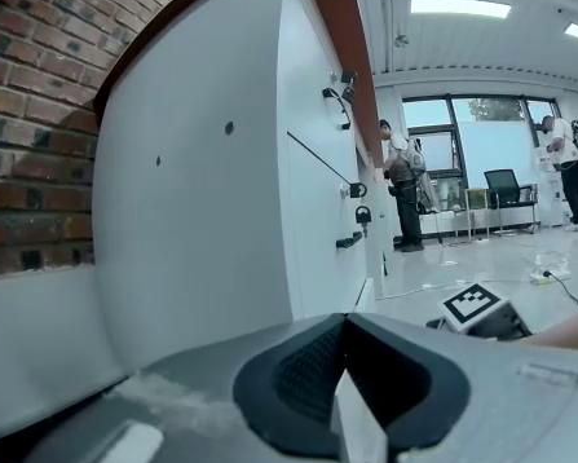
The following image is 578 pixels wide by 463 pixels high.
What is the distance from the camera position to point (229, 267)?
12.9 cm

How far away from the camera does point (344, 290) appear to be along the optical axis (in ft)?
0.733

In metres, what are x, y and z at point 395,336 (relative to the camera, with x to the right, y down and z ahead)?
(0.042, 0.046, 0.070)

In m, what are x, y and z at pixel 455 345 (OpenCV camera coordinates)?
(0.060, 0.046, 0.052)

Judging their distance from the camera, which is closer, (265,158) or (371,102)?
(265,158)

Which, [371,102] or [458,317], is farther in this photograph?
[371,102]

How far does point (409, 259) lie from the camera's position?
151.3 centimetres

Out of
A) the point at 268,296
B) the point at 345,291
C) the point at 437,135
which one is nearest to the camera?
the point at 268,296

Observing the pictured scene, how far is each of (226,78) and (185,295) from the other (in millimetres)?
171

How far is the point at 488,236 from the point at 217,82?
3141mm

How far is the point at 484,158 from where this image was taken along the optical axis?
2056mm

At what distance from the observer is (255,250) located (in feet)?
0.389

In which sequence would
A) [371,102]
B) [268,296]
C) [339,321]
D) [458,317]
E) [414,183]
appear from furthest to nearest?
[414,183] > [371,102] > [458,317] > [268,296] > [339,321]

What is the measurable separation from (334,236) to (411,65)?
3.770m

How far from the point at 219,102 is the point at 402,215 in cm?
225.3

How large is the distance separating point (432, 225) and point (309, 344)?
3069 millimetres

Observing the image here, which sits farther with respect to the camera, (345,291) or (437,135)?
(437,135)

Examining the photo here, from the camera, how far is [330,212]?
0.640 feet

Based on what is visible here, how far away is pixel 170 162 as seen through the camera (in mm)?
160

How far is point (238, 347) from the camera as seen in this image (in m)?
0.078

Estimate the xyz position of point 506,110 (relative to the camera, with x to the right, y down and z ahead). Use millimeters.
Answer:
(3677, -2154, 1698)

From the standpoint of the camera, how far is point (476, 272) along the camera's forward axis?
0.836 m

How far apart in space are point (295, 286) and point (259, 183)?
65 millimetres
